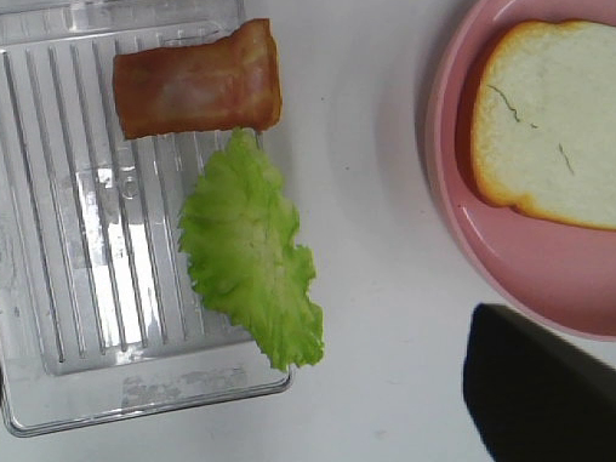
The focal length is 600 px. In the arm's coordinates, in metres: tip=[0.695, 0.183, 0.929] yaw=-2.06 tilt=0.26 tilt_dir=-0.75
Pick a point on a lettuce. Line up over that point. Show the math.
Lettuce: at (246, 249)
Spot straight below the gripper: (198, 211)
Offset right in the image: about 0.024 m
Offset up in the image: about -0.017 m
Image right, in the arm's axes = (cos(yaw), sin(yaw)) = (cos(-2.06), sin(-2.06)) = (-0.470, -0.883)
Image up, in the arm's axes = (-sin(yaw), cos(yaw)) = (0.883, -0.470)
Move = offset right * image right + offset up * image up = 0.024 * (-0.470, -0.883) + (-0.017) * (0.883, -0.470) = (-0.026, -0.013) m
Goal = tip + move = (0.695, 0.183) + (-0.026, -0.013) = (0.669, 0.170) m
Distance to move = sqrt((-0.026)^2 + (-0.013)^2) = 0.029 m
Lined up before the move (within 0.02 m)? 0.029 >= 0.02, so no
